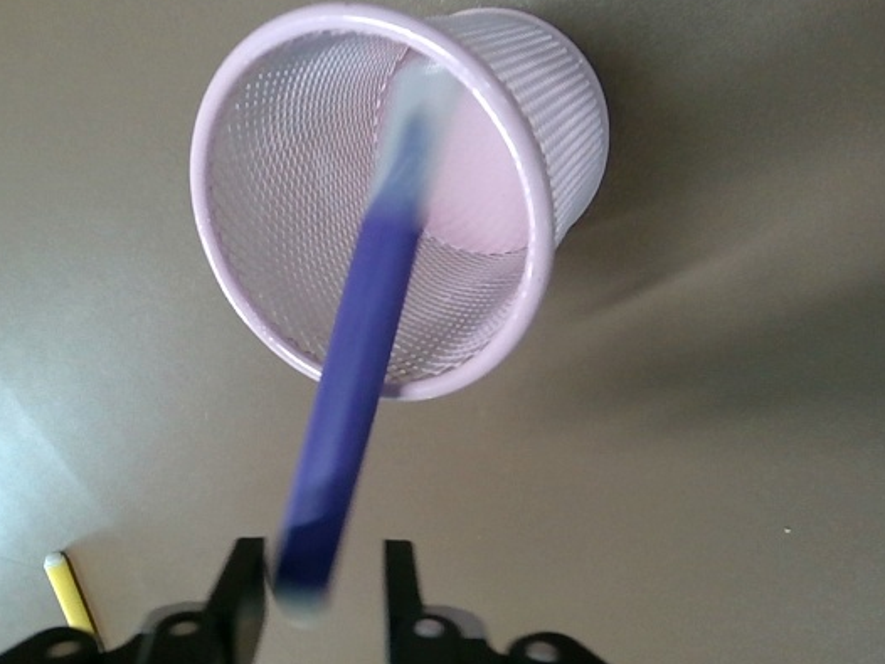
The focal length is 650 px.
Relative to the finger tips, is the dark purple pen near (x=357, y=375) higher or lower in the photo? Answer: In the photo, the dark purple pen near (x=357, y=375) appears higher than the finger tips.
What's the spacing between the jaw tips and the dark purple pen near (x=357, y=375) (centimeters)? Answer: It's 5.8 centimeters.
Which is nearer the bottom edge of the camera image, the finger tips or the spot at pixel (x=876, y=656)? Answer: The spot at pixel (x=876, y=656) is closer to the bottom edge than the finger tips.
